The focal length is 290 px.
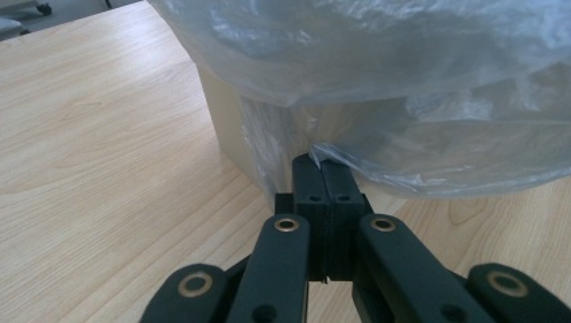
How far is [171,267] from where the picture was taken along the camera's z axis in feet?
0.531

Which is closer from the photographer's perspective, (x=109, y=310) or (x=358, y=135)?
(x=358, y=135)

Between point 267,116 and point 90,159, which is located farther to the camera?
point 90,159

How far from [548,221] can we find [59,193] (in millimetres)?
318

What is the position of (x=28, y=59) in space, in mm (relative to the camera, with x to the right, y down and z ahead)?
(-267, -106, 301)

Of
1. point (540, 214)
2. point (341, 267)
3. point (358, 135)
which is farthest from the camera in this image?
point (540, 214)

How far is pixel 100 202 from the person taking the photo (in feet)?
0.617

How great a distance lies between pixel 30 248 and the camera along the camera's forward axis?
0.167m

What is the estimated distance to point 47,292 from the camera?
0.151 metres

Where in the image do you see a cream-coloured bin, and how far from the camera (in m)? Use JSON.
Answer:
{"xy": [229, 127], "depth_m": 0.183}

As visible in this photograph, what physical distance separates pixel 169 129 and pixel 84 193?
0.075 metres

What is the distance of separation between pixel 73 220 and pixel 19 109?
143 mm

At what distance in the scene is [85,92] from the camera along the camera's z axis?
26.6cm

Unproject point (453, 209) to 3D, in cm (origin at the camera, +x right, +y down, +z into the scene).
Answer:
(10.8, 3.1, 19.0)

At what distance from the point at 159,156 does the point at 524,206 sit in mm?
255

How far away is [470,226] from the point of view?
7.14 inches

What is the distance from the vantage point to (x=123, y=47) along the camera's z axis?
1.056 feet

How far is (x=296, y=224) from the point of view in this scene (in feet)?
0.240
